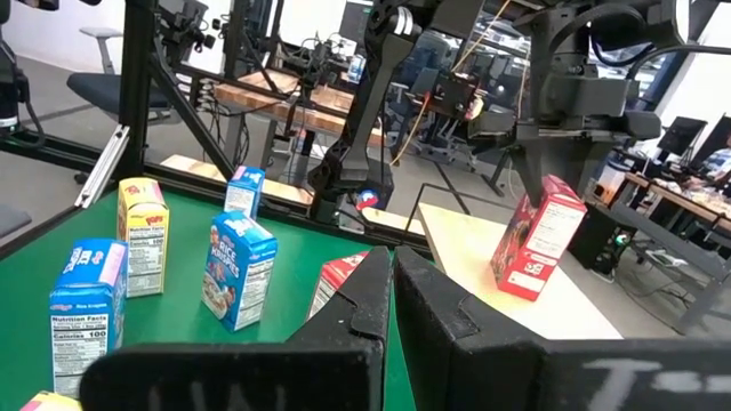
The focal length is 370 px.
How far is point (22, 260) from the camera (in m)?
0.435
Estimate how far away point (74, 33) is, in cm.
334.8
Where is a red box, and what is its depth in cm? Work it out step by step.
Pixel: (541, 228)
Opposite edges: (505, 291), (566, 185)
Size in pixels = sqrt((566 - 505)^2 + (291 - 185)^2) = 122 px
Actual size: about 13.3 cm
Depth = focal length * actual size / size in pixels = 370 * 13.3 / 122 = 40.3 cm
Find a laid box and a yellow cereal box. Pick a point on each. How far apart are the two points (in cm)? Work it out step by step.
Laid box: at (242, 251), depth: about 40.1 cm
Yellow cereal box: at (143, 212), depth: about 39.6 cm
Offset across the image: about 11.4 cm
Depth offset = 40.1 - 39.6 = 0.5 cm
Distance = sqrt(offset across the image^2 + depth offset^2) = sqrt(11.4^2 + 0.5^2) = 11.4 cm
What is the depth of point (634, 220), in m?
3.190
